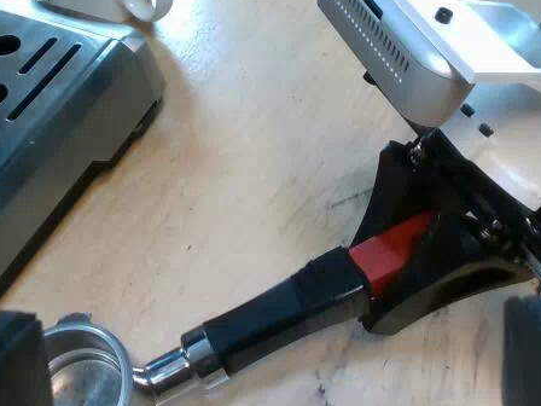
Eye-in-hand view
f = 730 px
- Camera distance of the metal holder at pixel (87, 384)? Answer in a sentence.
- The camera is separated from the metal holder at pixel (87, 384) by 316 mm.
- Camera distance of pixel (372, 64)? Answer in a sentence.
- The camera is separated from pixel (372, 64) by 267 mm.
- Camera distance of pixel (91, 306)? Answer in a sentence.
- The camera is separated from pixel (91, 306) by 369 mm.
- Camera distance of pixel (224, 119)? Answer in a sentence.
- The camera is separated from pixel (224, 119) by 458 mm.
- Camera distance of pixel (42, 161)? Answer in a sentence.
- The camera is separated from pixel (42, 161) by 365 mm.
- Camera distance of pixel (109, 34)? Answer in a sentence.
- The camera is separated from pixel (109, 34) by 421 mm.
